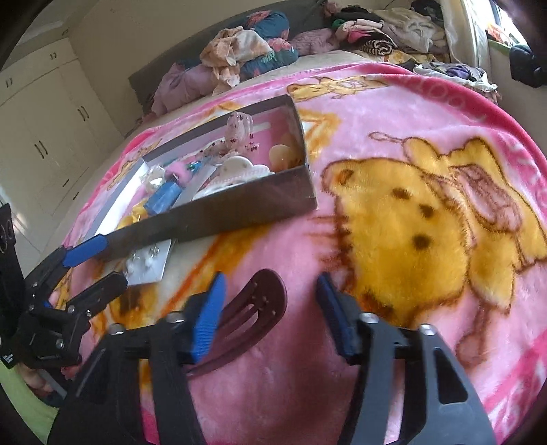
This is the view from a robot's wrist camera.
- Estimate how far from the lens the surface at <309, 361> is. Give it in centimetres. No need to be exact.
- It's about 9 centimetres away.
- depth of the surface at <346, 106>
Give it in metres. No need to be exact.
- Approximately 0.27 metres.
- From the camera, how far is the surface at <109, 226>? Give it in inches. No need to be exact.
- Somewhere near 10 inches.
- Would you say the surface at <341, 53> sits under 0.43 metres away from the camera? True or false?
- False
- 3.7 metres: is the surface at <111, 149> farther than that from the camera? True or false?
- False
